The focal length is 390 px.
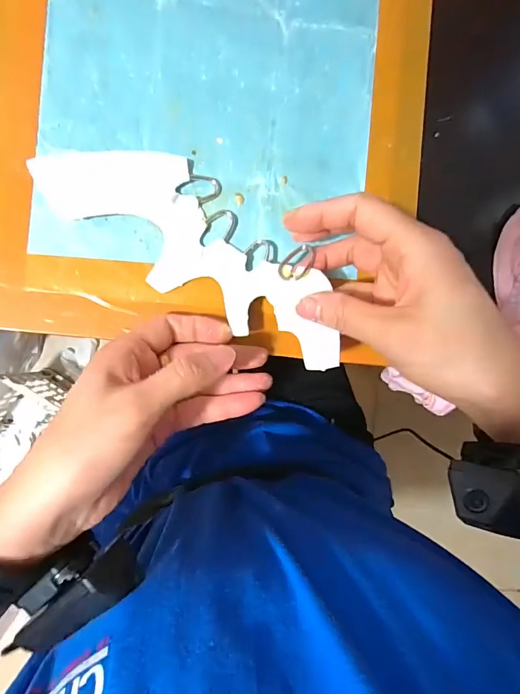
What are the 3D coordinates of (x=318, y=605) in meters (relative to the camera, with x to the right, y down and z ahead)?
(0.027, 0.119, 0.181)

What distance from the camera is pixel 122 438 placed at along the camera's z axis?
0.608 ft

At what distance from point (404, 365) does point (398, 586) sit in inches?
4.38

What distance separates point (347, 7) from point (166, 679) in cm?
40.2

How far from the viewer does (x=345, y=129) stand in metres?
0.279

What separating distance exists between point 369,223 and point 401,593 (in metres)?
0.186

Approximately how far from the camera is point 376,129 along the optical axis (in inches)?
11.10

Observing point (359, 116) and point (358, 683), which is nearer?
point (358, 683)

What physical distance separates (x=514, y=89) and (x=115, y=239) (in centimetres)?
34.4

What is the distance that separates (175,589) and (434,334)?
176mm

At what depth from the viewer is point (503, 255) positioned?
29.4 cm

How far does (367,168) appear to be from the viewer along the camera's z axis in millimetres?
282

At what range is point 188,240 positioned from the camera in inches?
10.31

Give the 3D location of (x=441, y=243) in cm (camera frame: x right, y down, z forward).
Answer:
(8.7, -4.9, 18.9)

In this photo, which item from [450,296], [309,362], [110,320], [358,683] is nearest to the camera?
[358,683]

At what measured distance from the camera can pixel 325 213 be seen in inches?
8.35

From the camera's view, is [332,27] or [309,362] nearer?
[309,362]

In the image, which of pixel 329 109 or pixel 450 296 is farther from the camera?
pixel 329 109

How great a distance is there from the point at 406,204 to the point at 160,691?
30.9 cm

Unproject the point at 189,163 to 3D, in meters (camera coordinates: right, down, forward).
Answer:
(-0.047, -0.123, 0.263)

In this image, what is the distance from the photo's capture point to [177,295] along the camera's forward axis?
262 millimetres

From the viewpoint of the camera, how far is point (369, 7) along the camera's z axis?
0.279 m

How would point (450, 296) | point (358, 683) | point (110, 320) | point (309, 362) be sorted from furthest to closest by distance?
point (110, 320) > point (309, 362) > point (450, 296) > point (358, 683)
